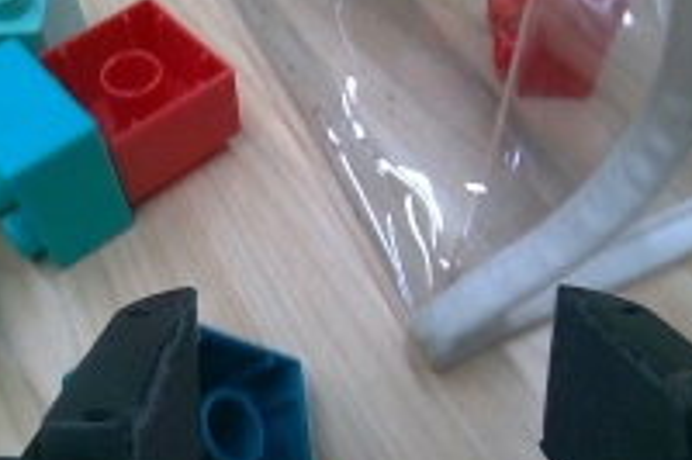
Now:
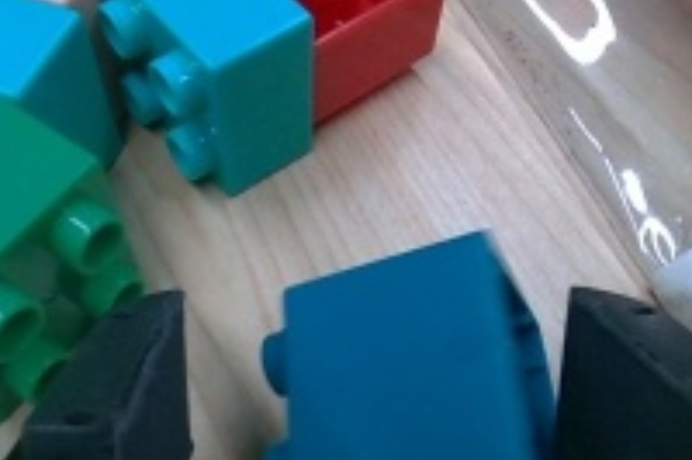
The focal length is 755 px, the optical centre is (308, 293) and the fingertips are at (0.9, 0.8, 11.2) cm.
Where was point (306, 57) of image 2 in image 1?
[100, 155]
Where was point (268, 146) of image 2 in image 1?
[84, 228]
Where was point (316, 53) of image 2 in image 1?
[112, 150]
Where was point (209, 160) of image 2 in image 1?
[33, 242]
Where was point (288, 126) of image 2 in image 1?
[100, 209]
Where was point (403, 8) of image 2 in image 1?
[193, 105]
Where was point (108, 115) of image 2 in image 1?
out of view
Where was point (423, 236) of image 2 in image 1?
[223, 296]
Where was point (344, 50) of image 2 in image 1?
[144, 143]
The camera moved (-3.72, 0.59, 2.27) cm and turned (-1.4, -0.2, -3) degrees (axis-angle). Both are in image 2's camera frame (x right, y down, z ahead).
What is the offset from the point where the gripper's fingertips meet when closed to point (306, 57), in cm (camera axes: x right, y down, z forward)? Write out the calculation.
Match in image 1: (100, 155)
Lens distortion: small
Corrected for the turn = (100, 155) rotated by (1.4, 0.2, 3) degrees = (110, 125)
Shift in x = 110 - 306 = -196 px
Pixels from centre = 110 - 308 = -198 px
Depth = (focal length · move right - pixels from centre · move ahead) / shift = (755 · (-3.72) - (-198) · 2.27) / (-196) = (-2808.6 - (-449.46)) / (-196) = -2359.14 / (-196) = 12.0 cm
Right of the camera = (x - centre x) · depth / focal length = (306 - 308) · 12.0 / 755 = 0.0 cm
Down from the camera = (y - centre y) · depth / focal length = (57 - 293) · 12.0 / 755 = -3.8 cm
Offset = (right, down, depth) - fingertips = (0.0, -3.8, 12.0) - (0.9, 0.8, 11.2) = (-0.9, -4.6, 0.8) cm
Between the fingers? no
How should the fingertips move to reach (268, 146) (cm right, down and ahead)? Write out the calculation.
Match in image 1: (84, 228)
Lens distortion: small
Corrected for the turn = (84, 228) rotated by (1.4, 0.2, 3) degrees = (90, 198)
Shift in x = 90 - 268 = -178 px
Pixels from centre = 90 - 308 = -218 px
Depth = (focal length · move right - pixels from centre · move ahead) / shift = (755 · (-3.72) - (-218) · 2.27) / (-178) = (-2808.6 - (-494.86)) / (-178) = -2313.74 / (-178) = 13.0 cm
Right of the camera = (x - centre x) · depth / focal length = (268 - 308) · 13.0 / 755 = -0.7 cm
Down from the camera = (y - centre y) · depth / focal length = (146 - 293) · 13.0 / 755 = -2.5 cm
Offset = (right, down, depth) - fingertips = (-0.7, -2.5, 13.0) - (0.9, 0.8, 11.2) = (-1.6, -3.3, 1.8) cm
Between the fingers? no
